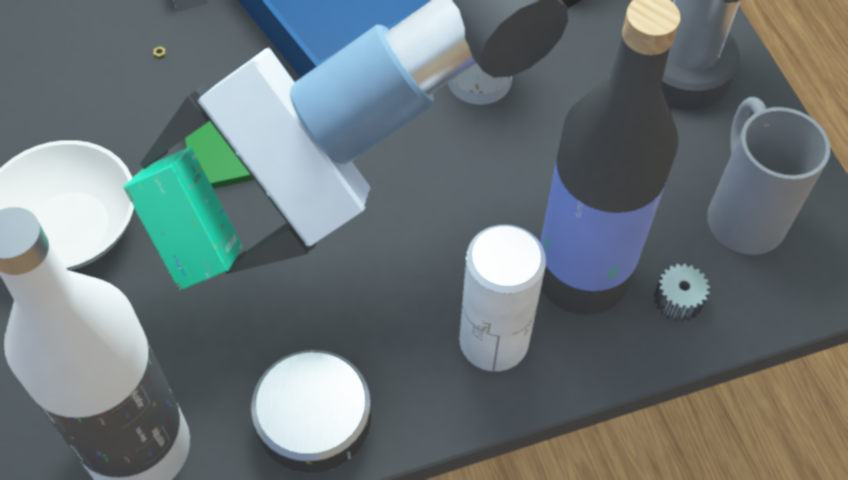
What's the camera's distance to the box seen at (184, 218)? roughly 75.0 centimeters
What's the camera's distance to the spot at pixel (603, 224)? roughly 75.2 centimeters
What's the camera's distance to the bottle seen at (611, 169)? roughly 70.3 centimeters
